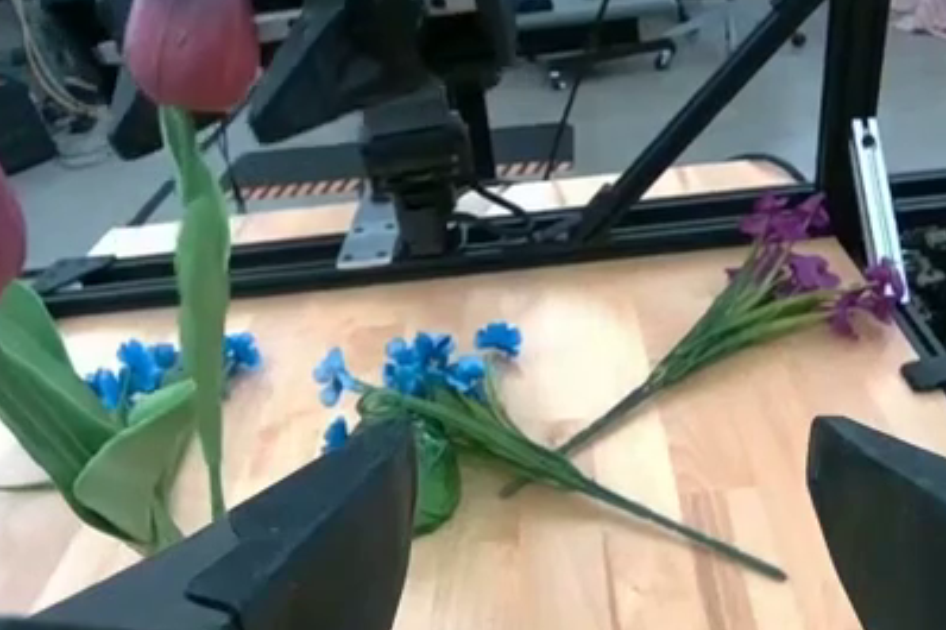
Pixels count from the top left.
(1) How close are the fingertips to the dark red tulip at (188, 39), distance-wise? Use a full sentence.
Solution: The dark red tulip at (188, 39) sits 6.5 in from the gripper's fingertips.
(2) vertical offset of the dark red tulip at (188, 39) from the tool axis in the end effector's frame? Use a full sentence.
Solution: The gripper's vertical error to the dark red tulip at (188, 39), expressed in its own frame, is 2.3 in up.
